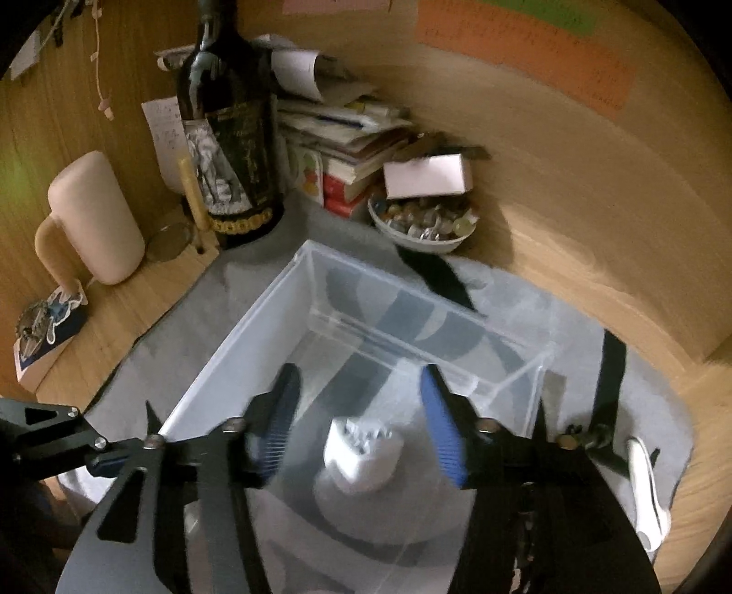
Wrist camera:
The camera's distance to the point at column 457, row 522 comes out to 13.7 centimetres.
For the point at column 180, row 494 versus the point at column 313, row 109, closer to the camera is the point at column 180, row 494.
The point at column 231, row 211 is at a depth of 20.1 centimetres.
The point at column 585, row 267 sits 23.2 centimetres from the camera.
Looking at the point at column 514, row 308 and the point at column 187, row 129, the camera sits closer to the point at column 187, row 129.
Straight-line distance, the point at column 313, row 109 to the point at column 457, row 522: 33.4 centimetres.
